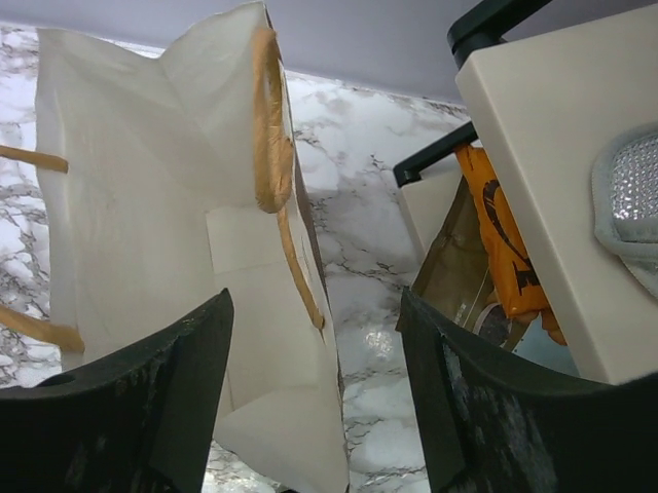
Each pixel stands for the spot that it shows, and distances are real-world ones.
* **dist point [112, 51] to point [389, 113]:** 13.0 in
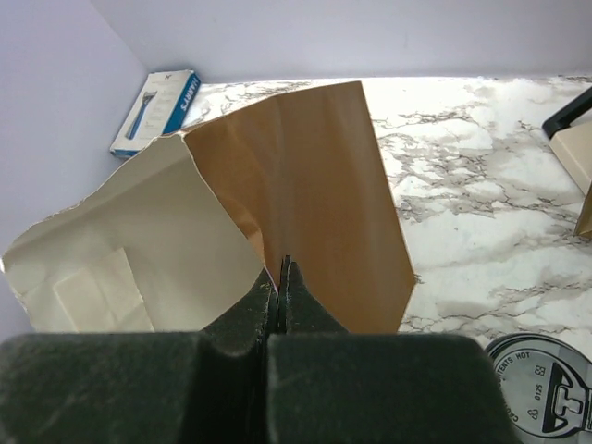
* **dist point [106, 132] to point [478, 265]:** 26.2 in
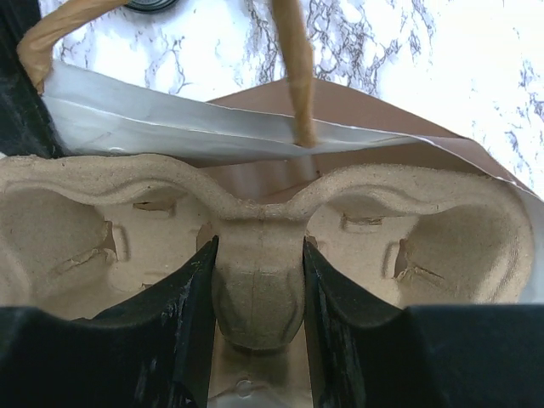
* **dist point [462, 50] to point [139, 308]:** 18.4 in
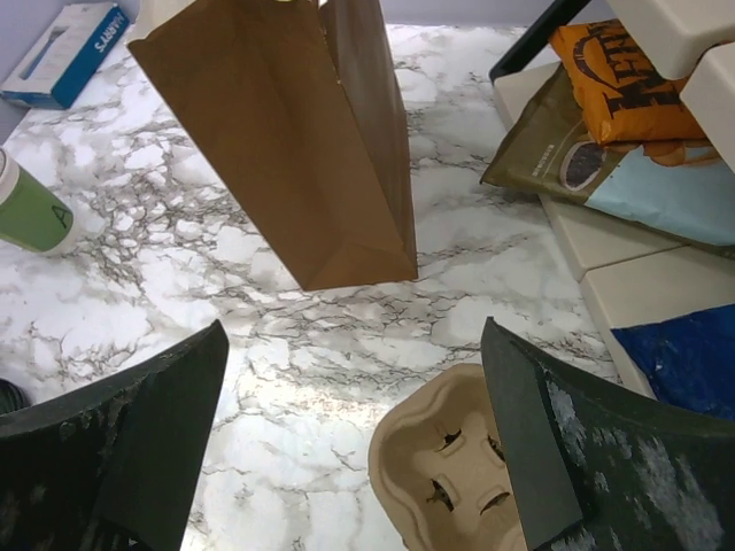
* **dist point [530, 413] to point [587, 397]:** 0.9 in
